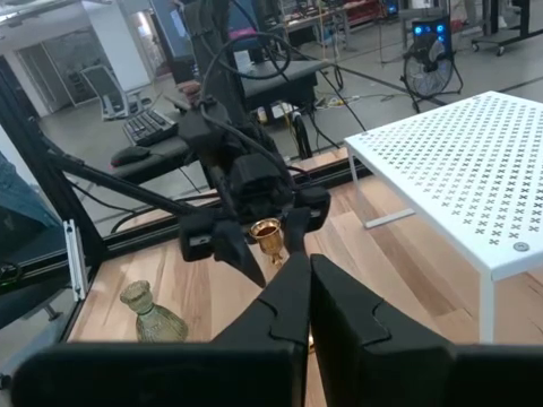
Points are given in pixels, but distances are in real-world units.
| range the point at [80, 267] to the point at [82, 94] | 477cm |
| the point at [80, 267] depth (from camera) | 67cm |
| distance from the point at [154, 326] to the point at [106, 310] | 17cm |
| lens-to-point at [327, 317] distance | 8cm |
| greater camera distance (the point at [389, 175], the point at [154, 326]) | the point at [154, 326] |
